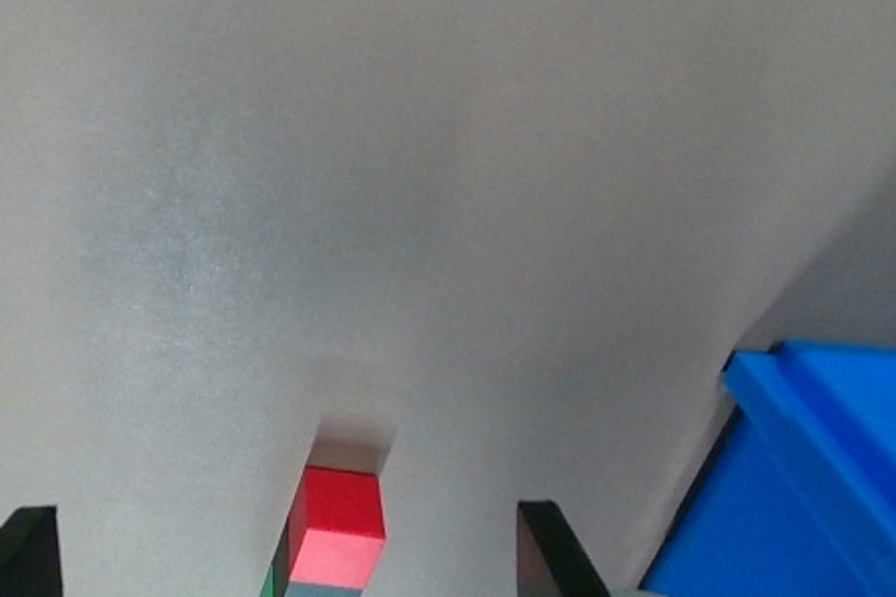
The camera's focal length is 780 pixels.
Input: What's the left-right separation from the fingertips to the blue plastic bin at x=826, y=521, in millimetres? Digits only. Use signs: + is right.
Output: +190
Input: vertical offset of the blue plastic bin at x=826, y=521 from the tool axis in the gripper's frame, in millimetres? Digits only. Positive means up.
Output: -59
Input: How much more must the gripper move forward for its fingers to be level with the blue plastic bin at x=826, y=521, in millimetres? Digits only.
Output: 109
